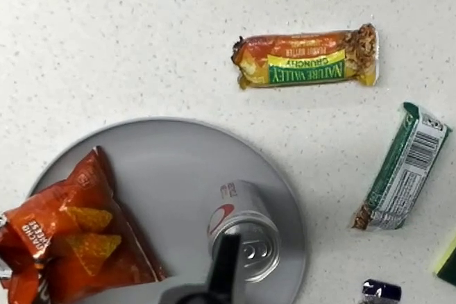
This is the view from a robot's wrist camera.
Q1. Would the part of the chip bag at (80, 241) survive a crop that discards the left half of the image? Answer in JSON.
A1. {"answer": "no"}

Q2. Suppose the image is rotated so its left edge becomes the top edge. Would the green snack bar at (405, 171) be below or above the orange snack bar at (304, 60)? Answer in JSON.
A2. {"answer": "below"}

Q3. After spinning the image a full circle, would the green snack bar at (405, 171) lie right or left of centre? Answer in JSON.
A3. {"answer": "right"}

